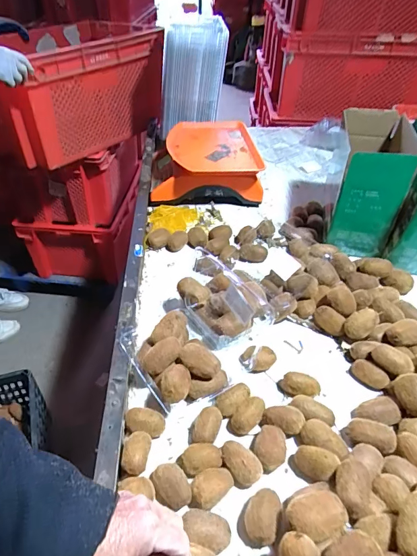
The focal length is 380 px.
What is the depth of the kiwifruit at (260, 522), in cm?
45.8
